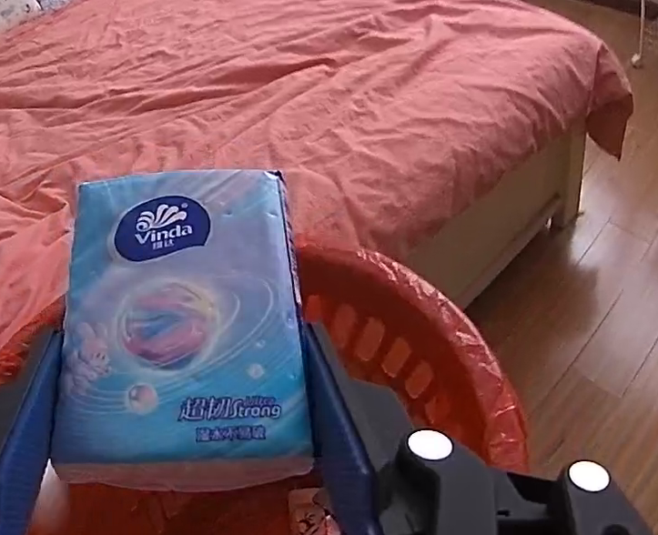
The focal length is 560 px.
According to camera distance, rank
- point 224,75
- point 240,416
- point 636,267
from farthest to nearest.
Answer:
point 636,267
point 224,75
point 240,416

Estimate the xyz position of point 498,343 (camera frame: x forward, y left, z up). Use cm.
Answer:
(105.8, -33.4, -15.0)

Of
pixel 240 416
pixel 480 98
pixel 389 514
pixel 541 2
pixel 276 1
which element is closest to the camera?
pixel 389 514

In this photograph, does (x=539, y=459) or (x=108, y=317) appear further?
(x=539, y=459)

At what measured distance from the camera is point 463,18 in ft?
3.16

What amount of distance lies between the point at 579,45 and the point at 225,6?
34.67 inches

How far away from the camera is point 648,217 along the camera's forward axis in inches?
46.89

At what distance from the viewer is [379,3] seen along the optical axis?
1.11 metres

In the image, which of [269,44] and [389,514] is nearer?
[389,514]

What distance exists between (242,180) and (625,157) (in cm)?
148.7

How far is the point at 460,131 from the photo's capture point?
29.49 inches

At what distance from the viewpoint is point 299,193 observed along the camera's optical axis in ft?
2.28

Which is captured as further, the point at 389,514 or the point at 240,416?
the point at 240,416

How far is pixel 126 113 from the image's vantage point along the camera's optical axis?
102.0 centimetres

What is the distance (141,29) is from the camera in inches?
52.47

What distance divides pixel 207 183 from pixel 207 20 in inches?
51.59

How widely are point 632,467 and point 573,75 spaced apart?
66.4 centimetres

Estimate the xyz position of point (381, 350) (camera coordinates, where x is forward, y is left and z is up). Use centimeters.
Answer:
(30.0, -2.9, -4.4)

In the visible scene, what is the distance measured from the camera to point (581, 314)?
3.487 ft

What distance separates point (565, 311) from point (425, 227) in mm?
532

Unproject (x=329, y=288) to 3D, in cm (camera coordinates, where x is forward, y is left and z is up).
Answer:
(29.3, -0.1, -1.1)

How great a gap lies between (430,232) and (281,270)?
631 mm

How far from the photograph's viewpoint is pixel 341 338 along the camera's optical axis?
0.32 metres
